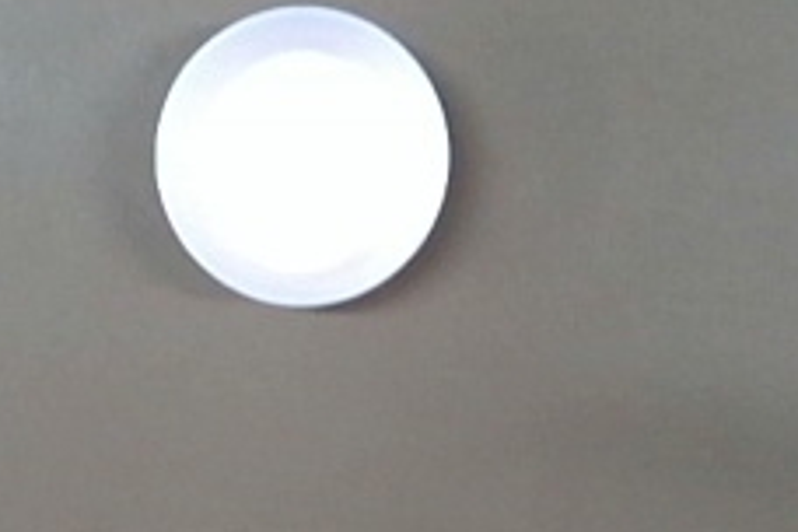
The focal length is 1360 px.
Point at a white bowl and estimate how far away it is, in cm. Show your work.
Pixel: (299, 134)
Opposite edges: (301, 8), (301, 306)
Size in pixels = 306 − 8 = 298 px
Physical size ≈ 12.4 cm
Depth = focal length × physical size / size in pixels = 1360 × 12.4 / 298 = 56.6 cm
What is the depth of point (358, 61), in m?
0.576
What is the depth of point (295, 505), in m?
0.622
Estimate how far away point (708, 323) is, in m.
0.597
